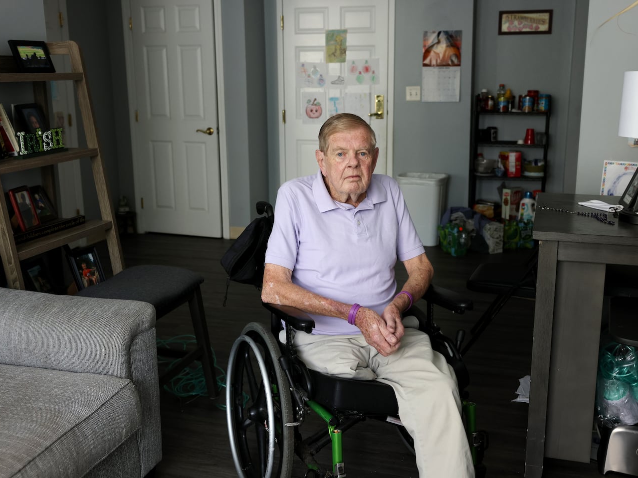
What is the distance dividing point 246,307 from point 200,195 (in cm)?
211

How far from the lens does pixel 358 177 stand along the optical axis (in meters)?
2.13

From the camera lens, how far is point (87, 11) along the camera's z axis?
5586 millimetres

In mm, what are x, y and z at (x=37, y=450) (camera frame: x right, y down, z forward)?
(-700, 526, 1657)

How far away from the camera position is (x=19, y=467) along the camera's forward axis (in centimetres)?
159

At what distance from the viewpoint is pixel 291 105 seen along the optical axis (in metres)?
5.92

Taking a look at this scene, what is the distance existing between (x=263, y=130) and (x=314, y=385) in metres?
4.31

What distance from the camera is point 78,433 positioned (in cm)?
178

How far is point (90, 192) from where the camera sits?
571 centimetres

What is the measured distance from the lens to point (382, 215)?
2214 mm

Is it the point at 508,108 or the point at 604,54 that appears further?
the point at 508,108

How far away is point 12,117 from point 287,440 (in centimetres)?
201

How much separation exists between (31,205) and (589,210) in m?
2.34

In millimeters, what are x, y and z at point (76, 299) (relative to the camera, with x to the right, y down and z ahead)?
(-804, 202, 2209)

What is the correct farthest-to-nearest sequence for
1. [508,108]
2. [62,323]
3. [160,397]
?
[508,108] → [160,397] → [62,323]

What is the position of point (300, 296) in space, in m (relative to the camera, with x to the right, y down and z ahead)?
(-0.06, 0.18, 2.06)

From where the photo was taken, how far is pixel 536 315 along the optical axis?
216cm

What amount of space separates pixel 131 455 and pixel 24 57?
5.85 ft

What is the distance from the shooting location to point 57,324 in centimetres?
207

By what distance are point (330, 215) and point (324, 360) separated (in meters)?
0.47

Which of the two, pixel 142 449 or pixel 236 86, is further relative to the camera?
pixel 236 86

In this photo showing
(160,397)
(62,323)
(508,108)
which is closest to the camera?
(62,323)
